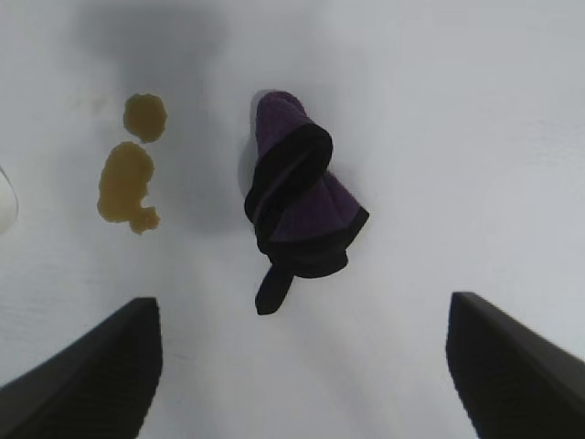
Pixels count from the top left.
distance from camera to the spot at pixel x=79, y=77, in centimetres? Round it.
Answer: Approx. 31 centimetres
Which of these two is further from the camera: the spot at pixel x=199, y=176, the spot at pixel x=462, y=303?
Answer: The spot at pixel x=199, y=176
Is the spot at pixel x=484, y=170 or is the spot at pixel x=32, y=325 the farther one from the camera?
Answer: The spot at pixel x=32, y=325
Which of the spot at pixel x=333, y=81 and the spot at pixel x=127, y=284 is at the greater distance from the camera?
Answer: The spot at pixel x=127, y=284
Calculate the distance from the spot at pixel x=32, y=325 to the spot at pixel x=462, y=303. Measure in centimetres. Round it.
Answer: Approx. 34 centimetres
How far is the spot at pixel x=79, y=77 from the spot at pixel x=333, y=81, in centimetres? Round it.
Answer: Approx. 17 centimetres
